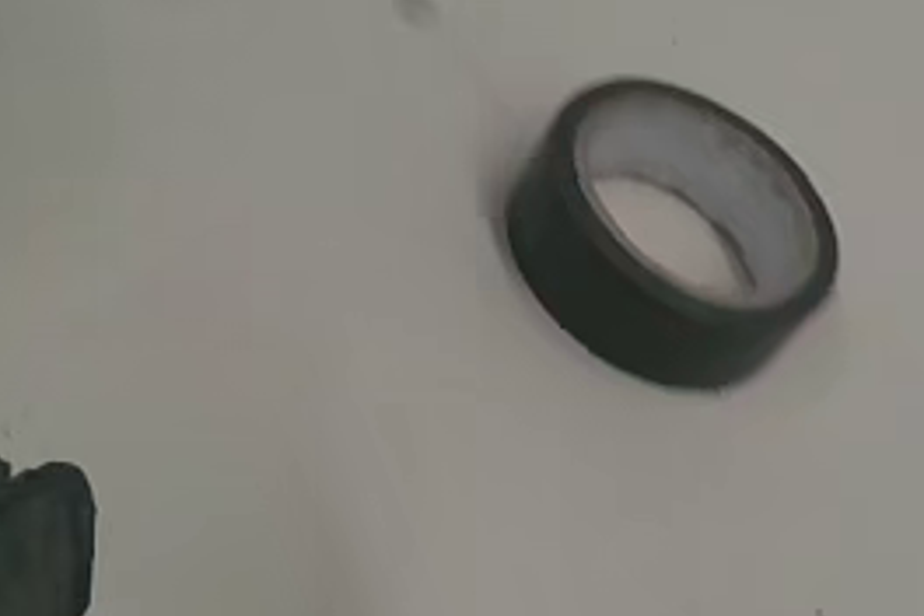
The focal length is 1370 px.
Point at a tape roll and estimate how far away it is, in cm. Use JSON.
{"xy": [666, 138], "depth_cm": 21.3}
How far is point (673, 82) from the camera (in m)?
0.235
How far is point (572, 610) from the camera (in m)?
0.161
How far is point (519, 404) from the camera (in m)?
0.178
